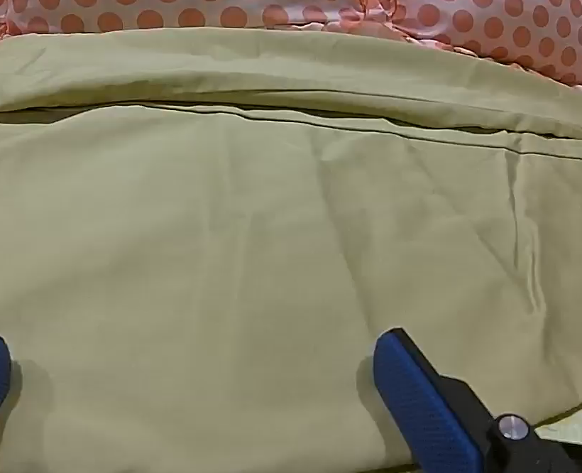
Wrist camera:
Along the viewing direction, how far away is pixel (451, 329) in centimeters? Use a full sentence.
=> From where the picture was taken, pixel (451, 329) is about 13.3 cm away.
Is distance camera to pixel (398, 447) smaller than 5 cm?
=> no
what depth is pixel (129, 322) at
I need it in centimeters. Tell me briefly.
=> The depth of pixel (129, 322) is 12.0 cm.
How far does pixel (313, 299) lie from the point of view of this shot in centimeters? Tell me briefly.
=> By my estimate, pixel (313, 299) is 13.7 cm from the camera.
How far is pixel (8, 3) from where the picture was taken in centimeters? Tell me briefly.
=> Pixel (8, 3) lies at roughly 38.1 cm from the camera.
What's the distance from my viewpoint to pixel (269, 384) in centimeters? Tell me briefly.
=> The distance between the lens and pixel (269, 384) is 11.1 cm.
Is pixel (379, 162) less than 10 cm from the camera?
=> no
